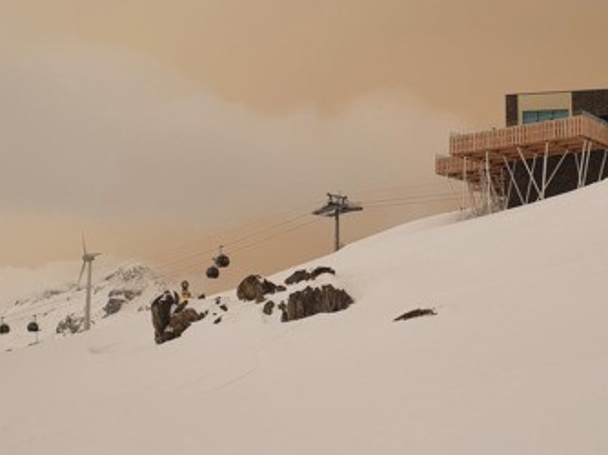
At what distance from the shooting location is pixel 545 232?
21.4m

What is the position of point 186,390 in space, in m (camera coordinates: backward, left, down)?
(-16.94, 2.93, 4.17)

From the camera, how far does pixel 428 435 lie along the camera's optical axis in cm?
932

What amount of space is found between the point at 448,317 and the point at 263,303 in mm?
11288

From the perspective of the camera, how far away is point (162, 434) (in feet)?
44.6

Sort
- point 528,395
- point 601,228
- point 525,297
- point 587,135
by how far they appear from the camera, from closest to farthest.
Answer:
point 528,395 → point 525,297 → point 601,228 → point 587,135

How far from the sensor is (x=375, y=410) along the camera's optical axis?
11033 millimetres

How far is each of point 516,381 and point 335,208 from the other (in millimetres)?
43462

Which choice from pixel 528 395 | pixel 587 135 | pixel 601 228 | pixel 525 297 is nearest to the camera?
pixel 528 395

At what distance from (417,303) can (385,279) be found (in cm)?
430

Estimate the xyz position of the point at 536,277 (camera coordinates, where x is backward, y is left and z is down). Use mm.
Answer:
(-16187, -6289, 1372)

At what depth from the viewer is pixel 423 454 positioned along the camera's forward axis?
8.81 m

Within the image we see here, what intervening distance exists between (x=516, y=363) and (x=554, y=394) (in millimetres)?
1751

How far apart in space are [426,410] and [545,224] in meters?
14.6

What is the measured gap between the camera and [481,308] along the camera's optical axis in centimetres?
1513

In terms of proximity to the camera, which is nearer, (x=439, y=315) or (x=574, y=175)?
(x=439, y=315)

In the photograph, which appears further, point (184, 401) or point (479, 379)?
point (184, 401)

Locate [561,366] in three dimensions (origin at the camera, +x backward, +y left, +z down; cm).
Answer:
(-1024, -440, 238)

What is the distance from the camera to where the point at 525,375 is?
1037 cm

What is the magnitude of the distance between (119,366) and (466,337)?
14.3 meters

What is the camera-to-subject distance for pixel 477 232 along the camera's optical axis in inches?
999

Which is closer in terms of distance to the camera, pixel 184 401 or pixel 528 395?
pixel 528 395

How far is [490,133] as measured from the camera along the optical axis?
1496 inches
